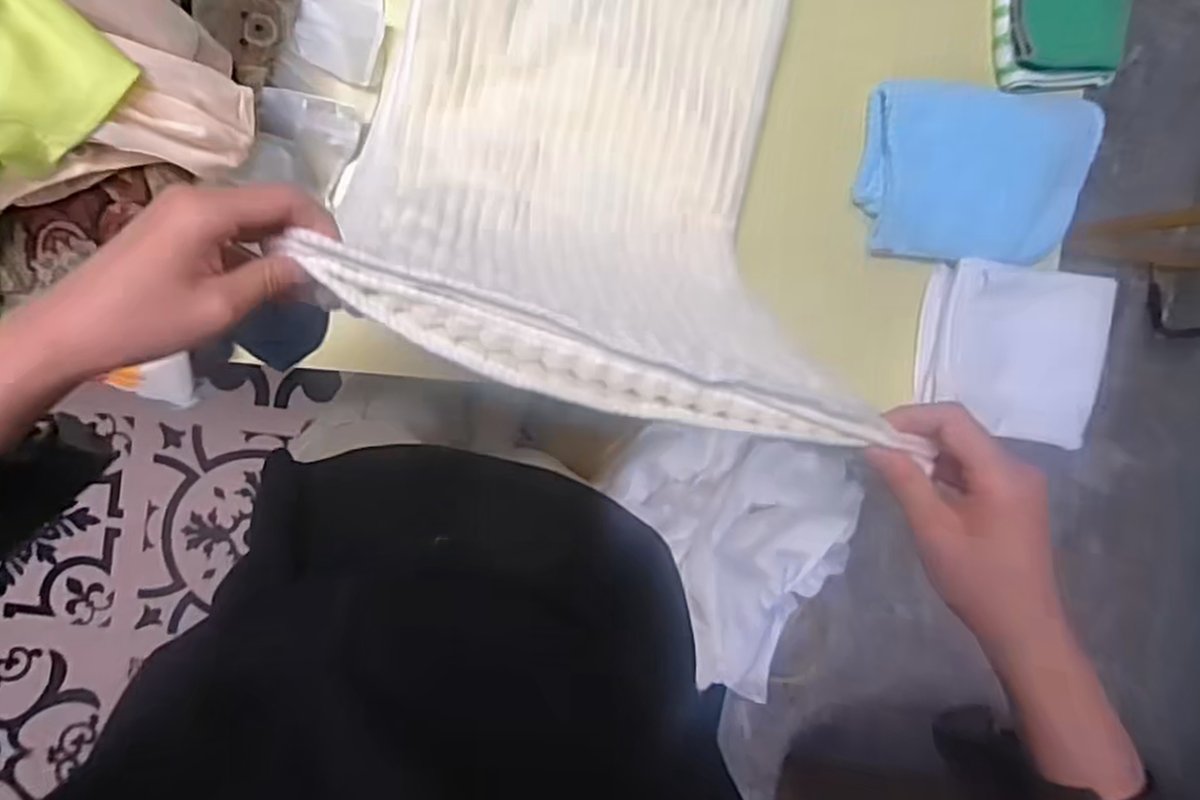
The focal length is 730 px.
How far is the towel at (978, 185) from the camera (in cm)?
74.8
